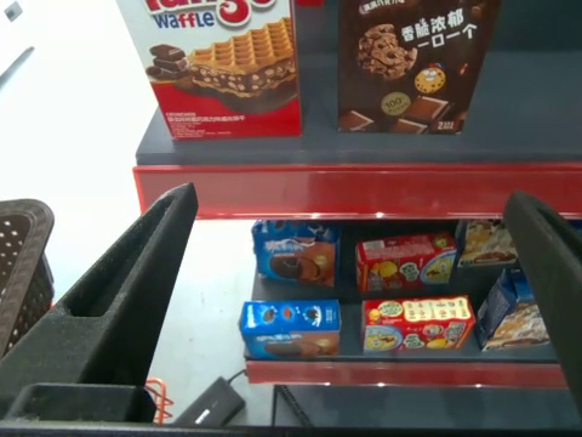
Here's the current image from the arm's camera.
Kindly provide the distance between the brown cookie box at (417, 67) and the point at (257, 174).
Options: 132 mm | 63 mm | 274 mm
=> 132 mm
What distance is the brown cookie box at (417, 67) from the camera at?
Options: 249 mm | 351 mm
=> 249 mm
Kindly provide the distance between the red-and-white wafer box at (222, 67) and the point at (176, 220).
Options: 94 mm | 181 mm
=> 181 mm
